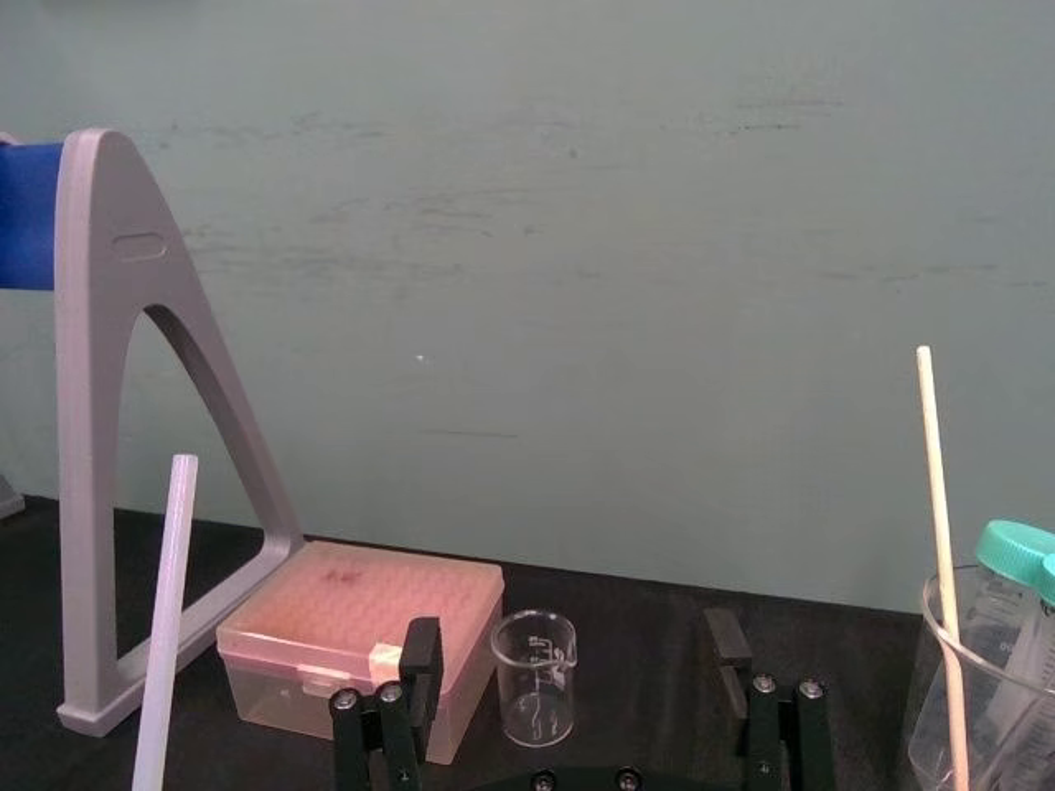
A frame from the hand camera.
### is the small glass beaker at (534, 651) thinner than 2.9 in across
yes

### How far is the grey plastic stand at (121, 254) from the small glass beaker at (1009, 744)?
About 16.3 in.

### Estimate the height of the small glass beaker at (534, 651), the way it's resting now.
Its top is 1.9 in up.

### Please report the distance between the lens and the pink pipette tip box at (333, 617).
Estimated at 12.2 in.

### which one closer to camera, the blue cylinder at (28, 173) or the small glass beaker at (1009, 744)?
The small glass beaker is the nearer one.

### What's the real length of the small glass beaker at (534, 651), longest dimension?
Best guess, 2.4 in.

